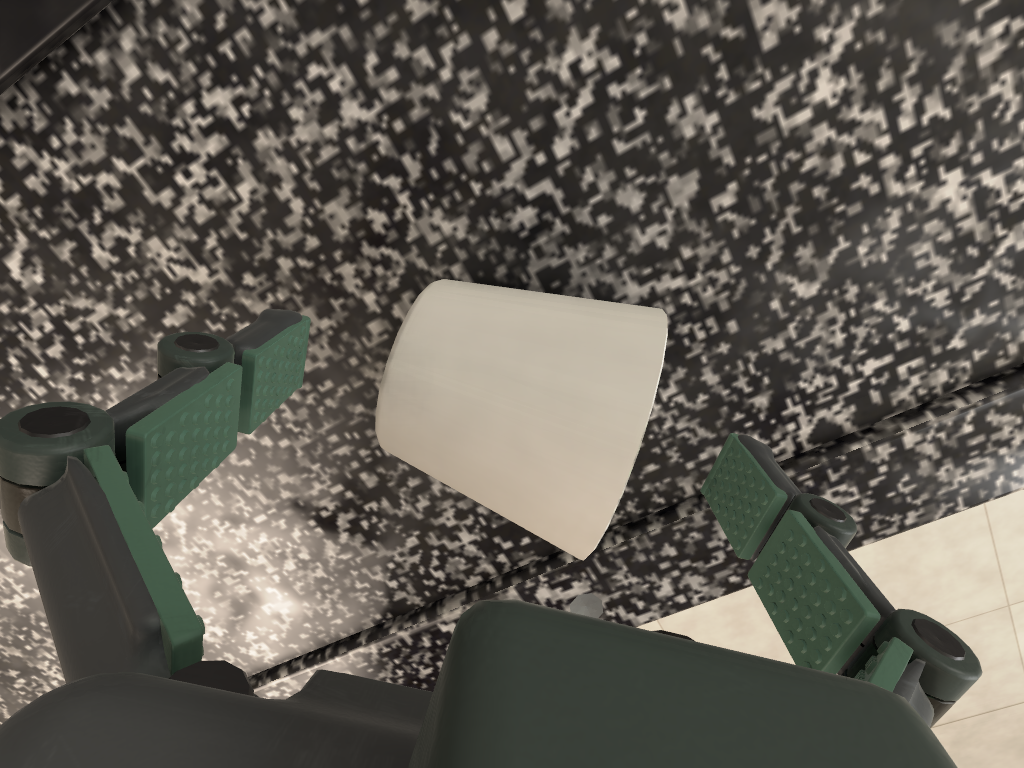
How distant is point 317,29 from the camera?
8.13 inches

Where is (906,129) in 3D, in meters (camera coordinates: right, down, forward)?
(0.161, -0.104, 0.215)

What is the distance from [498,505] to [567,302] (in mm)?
80

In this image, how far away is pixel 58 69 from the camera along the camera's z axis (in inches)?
8.45

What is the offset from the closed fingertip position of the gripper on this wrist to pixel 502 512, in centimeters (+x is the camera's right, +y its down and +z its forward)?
(-0.6, 4.0, 2.6)

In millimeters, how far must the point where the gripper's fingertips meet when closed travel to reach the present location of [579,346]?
30

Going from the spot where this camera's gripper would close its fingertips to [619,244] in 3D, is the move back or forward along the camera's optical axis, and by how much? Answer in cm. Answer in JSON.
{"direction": "forward", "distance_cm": 6.5}

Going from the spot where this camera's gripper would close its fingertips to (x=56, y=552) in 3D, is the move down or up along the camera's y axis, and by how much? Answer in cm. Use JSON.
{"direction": "down", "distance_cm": 1.7}

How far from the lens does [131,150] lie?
226 millimetres

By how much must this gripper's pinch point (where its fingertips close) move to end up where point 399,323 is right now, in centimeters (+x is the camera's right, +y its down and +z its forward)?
(-5.7, -3.7, 8.3)

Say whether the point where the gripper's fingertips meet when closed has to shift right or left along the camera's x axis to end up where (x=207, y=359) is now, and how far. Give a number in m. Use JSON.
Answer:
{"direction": "left", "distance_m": 0.072}

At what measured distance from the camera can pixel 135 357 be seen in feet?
0.87

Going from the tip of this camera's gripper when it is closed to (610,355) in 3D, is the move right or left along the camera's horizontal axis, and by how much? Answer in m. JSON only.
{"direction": "right", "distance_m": 0.031}

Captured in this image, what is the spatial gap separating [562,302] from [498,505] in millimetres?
79

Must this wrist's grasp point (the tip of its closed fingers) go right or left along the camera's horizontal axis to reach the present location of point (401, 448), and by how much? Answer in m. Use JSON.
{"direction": "left", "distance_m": 0.043}

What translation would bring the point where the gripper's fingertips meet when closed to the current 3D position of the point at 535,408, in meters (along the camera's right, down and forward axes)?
(0.006, 0.000, 0.000)

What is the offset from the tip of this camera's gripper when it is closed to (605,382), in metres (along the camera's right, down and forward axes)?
(0.028, -0.008, -0.002)

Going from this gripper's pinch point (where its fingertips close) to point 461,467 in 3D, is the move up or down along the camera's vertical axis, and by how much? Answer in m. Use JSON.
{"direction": "down", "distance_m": 0.022}

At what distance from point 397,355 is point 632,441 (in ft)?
0.28

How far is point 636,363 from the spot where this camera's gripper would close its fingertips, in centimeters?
4.2
